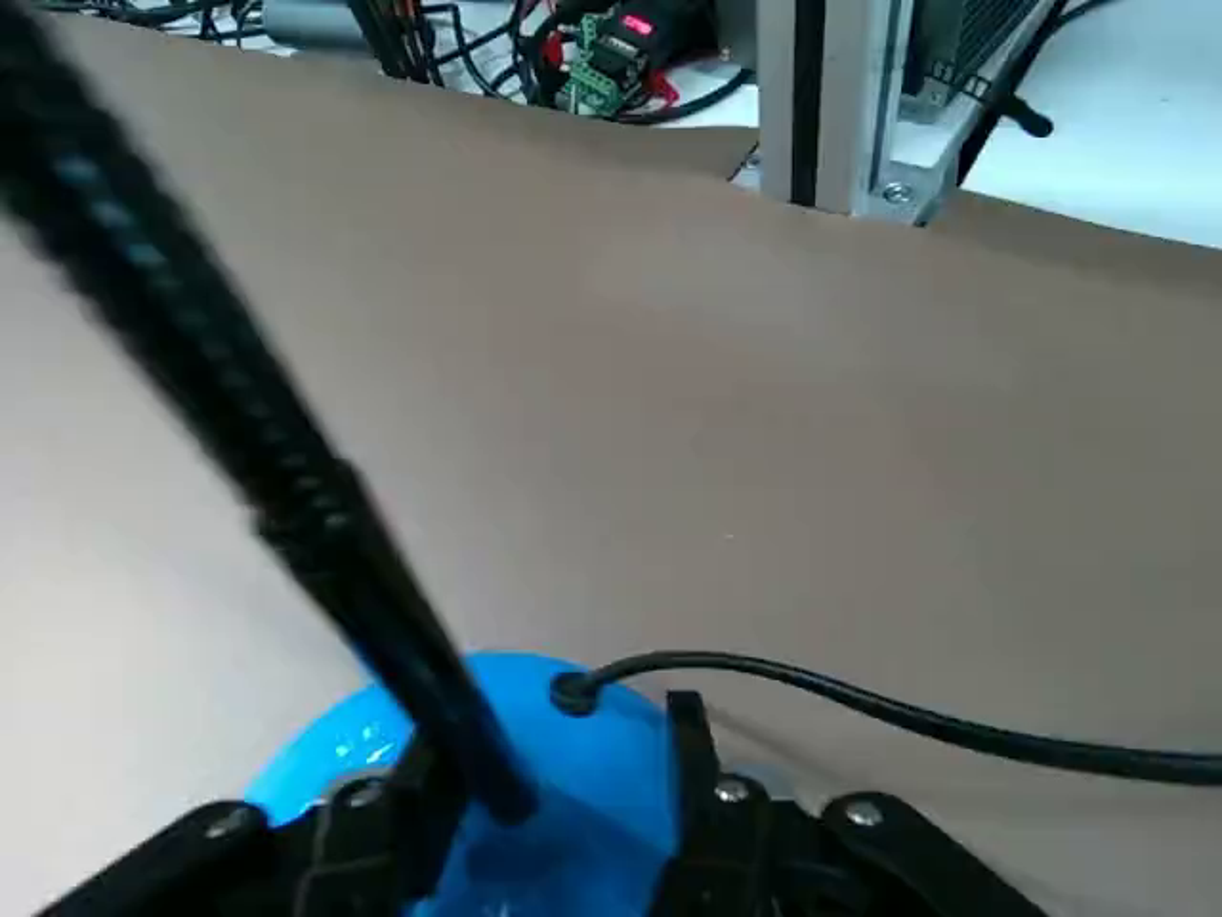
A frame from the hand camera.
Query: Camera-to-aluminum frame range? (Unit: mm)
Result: 256 mm
